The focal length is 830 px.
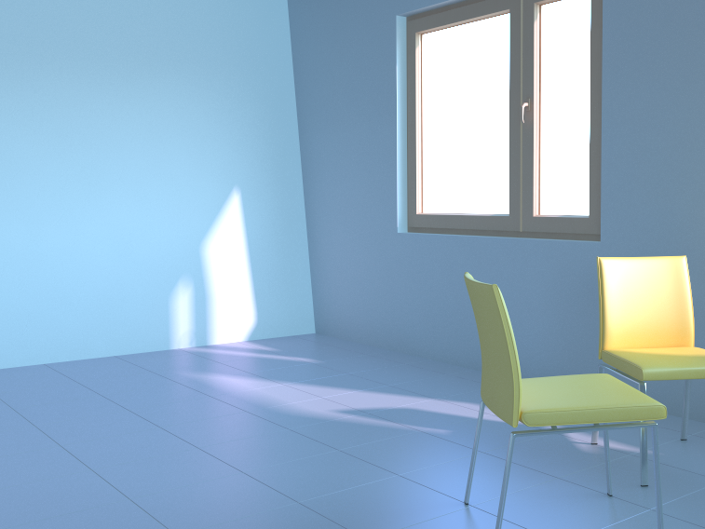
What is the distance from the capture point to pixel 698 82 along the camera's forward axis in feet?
10.6

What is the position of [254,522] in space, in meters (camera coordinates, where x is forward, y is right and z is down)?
(2.39, -0.28, 0.73)

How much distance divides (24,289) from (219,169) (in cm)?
139

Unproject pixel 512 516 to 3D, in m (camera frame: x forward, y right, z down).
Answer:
(2.38, 0.46, 0.73)

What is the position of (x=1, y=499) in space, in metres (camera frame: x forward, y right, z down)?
(2.62, -1.08, 0.72)

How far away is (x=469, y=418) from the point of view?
3431 millimetres

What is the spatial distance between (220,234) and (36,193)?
1.12m

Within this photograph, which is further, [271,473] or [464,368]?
[464,368]

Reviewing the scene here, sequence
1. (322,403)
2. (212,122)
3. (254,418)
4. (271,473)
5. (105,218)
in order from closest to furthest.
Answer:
(271,473) → (254,418) → (322,403) → (105,218) → (212,122)

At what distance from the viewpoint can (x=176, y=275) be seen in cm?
513

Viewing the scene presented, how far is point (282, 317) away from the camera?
553 cm

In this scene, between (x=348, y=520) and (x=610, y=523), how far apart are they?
2.43 feet

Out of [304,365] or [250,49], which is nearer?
[304,365]

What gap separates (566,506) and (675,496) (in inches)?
14.0

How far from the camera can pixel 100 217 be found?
489cm

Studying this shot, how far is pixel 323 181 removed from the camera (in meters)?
5.48

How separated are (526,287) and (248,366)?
159 cm

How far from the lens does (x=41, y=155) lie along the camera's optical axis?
473 cm

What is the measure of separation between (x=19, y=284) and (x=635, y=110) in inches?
132

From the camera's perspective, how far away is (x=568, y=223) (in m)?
3.88

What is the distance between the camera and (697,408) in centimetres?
332

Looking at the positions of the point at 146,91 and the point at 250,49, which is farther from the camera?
the point at 250,49

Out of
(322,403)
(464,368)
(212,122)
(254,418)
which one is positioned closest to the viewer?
(254,418)
